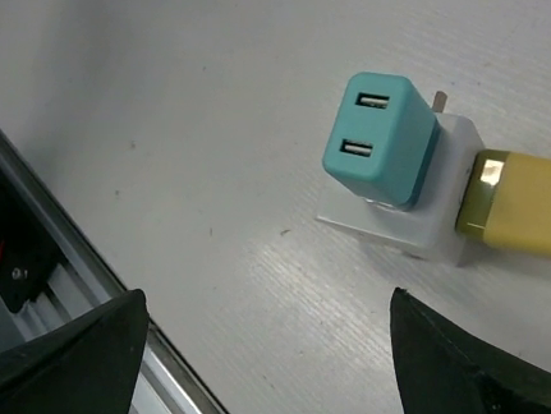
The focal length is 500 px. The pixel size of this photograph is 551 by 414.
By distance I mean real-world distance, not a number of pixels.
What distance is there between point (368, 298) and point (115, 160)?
0.246 m

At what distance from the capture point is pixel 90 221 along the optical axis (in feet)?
1.356

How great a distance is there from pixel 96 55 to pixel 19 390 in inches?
17.01

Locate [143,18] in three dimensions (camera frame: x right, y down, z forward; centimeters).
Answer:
(-11.1, -15.9, 43.4)

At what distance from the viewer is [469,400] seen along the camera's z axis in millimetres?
80

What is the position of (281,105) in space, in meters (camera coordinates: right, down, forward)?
(0.004, -0.067, 0.335)

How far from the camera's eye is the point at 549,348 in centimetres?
22.1

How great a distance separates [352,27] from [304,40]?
0.034 m

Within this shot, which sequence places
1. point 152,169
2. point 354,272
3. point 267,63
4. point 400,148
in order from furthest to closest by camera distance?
point 152,169, point 267,63, point 354,272, point 400,148

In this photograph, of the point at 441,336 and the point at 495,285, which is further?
the point at 495,285

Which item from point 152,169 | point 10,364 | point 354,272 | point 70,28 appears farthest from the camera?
point 70,28

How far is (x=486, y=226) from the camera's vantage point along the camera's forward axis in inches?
8.46

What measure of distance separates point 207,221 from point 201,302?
0.181ft

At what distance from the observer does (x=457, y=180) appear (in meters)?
0.212

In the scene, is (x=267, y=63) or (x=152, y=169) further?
(x=152, y=169)

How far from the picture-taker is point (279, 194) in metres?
0.320

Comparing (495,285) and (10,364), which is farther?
(495,285)

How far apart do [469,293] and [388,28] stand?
164 millimetres

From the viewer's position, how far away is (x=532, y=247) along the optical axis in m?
0.206

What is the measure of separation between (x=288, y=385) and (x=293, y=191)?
0.118 meters

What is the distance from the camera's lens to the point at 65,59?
1.590ft

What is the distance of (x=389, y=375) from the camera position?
0.257m

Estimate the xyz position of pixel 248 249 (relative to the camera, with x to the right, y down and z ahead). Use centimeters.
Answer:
(-1.7, 2.8, 32.3)
